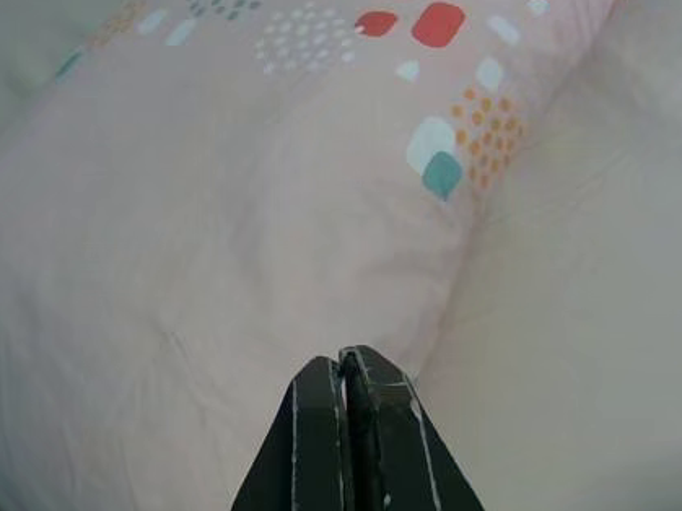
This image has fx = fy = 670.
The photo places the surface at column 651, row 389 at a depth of 370 mm.
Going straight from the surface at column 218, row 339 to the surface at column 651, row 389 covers 242 mm.
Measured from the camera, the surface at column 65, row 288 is 311 mm away.
